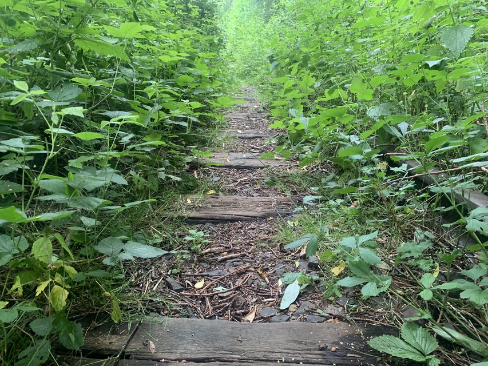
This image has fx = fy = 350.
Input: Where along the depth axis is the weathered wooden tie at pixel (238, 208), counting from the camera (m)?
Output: 2.676 m
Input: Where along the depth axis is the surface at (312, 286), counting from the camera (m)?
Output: 1.878 m
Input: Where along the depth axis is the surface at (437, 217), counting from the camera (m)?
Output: 2.039 m
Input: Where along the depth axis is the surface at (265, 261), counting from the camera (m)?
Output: 2.123 m
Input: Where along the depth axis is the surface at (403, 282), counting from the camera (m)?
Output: 1.776 m
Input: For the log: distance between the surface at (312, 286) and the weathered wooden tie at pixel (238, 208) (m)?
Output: 0.968 m
